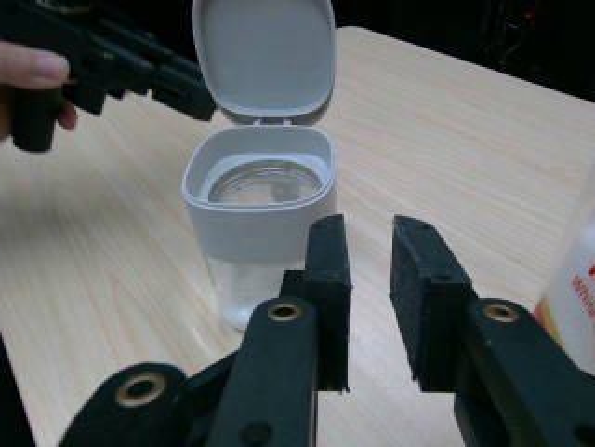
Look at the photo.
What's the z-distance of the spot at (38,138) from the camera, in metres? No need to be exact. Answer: Close to 0.30 metres.
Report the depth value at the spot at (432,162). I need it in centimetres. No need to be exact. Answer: About 38 centimetres from the camera.
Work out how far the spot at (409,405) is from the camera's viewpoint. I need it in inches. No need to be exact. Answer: 8 inches from the camera.
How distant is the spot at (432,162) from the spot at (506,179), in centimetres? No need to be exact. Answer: Best guess: 7 centimetres.
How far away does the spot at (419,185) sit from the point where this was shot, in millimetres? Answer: 353 millimetres.
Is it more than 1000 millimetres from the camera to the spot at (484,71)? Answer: no
